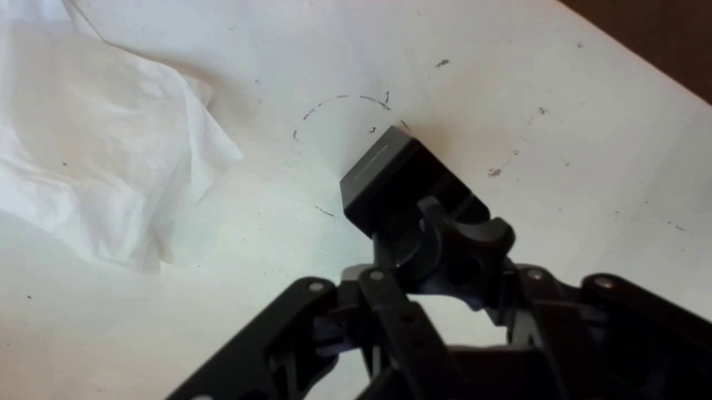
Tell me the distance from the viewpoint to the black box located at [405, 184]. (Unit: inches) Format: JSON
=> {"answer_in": 7.3}
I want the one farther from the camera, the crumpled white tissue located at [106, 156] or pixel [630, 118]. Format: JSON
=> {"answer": "pixel [630, 118]"}
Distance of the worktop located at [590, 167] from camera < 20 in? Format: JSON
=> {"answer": true}
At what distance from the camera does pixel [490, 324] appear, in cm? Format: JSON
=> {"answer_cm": 27.8}
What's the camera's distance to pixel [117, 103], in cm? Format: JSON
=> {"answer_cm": 20.5}
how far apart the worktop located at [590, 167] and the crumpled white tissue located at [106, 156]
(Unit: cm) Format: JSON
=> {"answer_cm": 27.1}
